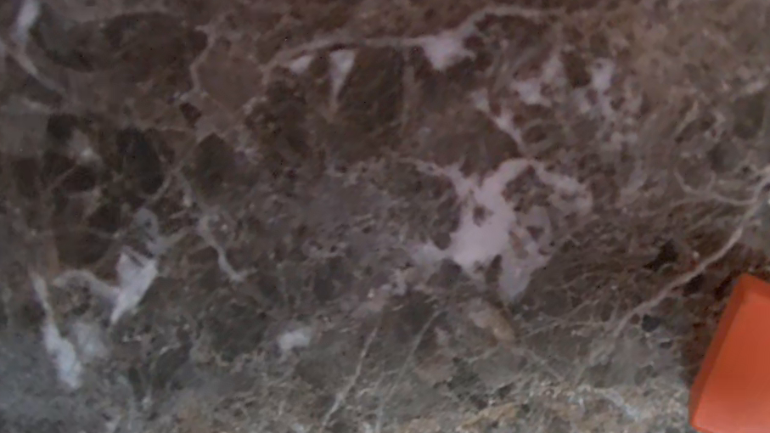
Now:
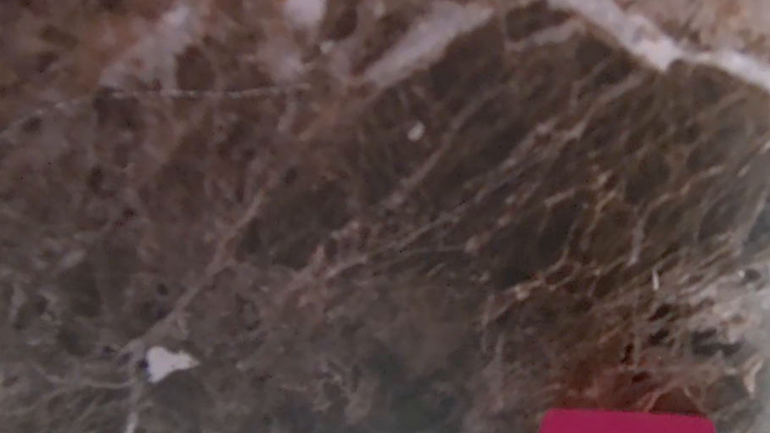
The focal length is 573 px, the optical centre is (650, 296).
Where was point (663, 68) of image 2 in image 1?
out of view
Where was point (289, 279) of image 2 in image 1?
out of view
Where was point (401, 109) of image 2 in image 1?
out of view
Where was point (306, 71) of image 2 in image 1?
out of view
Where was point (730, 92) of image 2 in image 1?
out of view
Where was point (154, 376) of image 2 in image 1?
out of view
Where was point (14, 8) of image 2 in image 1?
out of view
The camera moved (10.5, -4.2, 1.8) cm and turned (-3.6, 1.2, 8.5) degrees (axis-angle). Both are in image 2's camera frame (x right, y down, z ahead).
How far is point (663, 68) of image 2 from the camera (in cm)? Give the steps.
In image 1: out of view, so can't triangulate
Depth by eye ≈ 8.1 cm
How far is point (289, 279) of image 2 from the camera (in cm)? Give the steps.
In image 1: out of view, so can't triangulate
Depth by eye ≈ 9.2 cm
